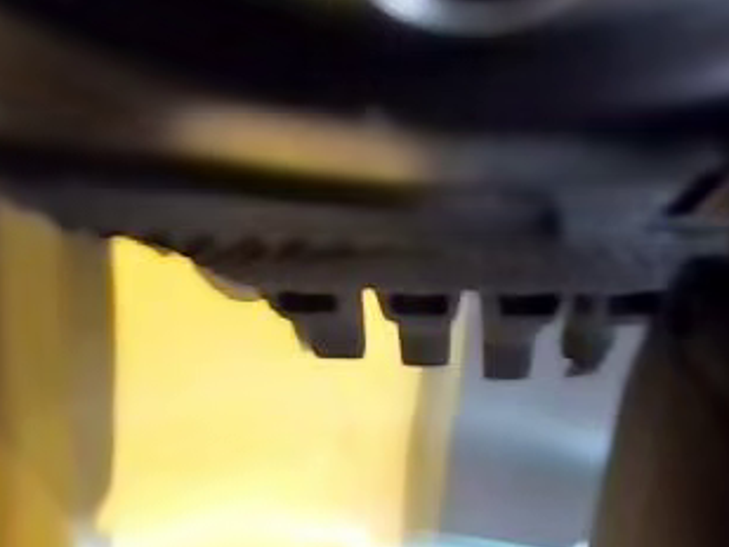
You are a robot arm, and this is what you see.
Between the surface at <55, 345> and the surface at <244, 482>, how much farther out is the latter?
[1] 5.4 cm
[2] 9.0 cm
1
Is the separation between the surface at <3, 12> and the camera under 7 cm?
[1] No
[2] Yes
2
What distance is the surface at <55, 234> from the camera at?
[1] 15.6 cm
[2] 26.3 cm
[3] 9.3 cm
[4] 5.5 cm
3
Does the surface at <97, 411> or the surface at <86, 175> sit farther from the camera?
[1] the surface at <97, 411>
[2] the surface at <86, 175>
1
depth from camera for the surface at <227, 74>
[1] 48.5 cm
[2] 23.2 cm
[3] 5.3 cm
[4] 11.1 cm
3
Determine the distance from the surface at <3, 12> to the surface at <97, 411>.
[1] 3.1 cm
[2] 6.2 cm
2
